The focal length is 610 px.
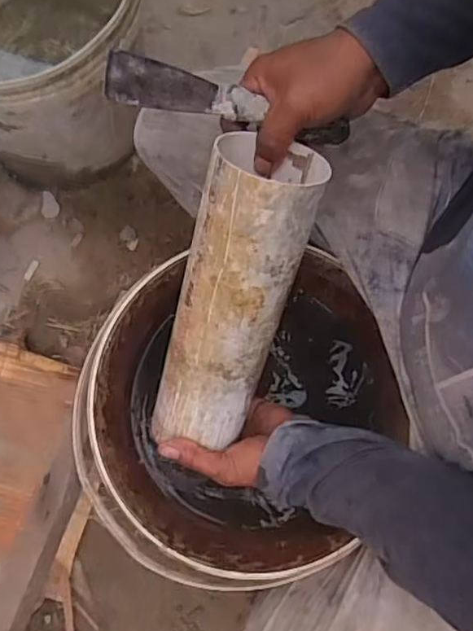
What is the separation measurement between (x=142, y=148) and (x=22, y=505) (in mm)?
526

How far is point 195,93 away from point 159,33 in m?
0.604

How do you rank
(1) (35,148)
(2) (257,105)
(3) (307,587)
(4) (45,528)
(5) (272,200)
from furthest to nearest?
(1) (35,148) → (4) (45,528) → (3) (307,587) → (2) (257,105) → (5) (272,200)

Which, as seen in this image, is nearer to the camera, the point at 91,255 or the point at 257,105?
the point at 257,105

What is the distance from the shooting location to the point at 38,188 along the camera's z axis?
93.3 centimetres

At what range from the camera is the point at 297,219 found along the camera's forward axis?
0.433m

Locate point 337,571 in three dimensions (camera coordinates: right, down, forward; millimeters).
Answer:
(92, 233, 571)

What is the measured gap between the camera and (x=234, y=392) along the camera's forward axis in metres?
0.538

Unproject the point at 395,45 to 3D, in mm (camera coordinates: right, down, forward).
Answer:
(116, -197, 433)

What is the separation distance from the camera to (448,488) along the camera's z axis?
1.499 feet

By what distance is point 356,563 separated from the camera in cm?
56.3

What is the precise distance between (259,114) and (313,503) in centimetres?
32.5

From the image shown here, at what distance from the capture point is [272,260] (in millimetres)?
448

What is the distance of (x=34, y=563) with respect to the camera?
64.0 cm

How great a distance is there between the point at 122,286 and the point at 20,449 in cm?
27.2

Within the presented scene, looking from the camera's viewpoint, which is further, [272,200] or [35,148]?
[35,148]

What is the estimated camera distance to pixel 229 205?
1.404 feet

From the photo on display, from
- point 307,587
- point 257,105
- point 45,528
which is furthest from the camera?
point 45,528

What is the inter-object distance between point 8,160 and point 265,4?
0.496m

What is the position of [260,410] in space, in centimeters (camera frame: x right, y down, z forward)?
(2.3, 9.3, 60.4)

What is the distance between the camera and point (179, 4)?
97.9cm

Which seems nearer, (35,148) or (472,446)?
(472,446)

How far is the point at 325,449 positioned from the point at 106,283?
0.502 m
